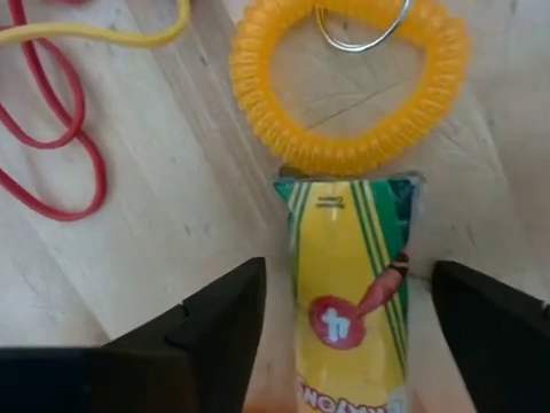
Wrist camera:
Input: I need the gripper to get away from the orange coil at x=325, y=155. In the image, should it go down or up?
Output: down
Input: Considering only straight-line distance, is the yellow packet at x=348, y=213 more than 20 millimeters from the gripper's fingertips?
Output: yes
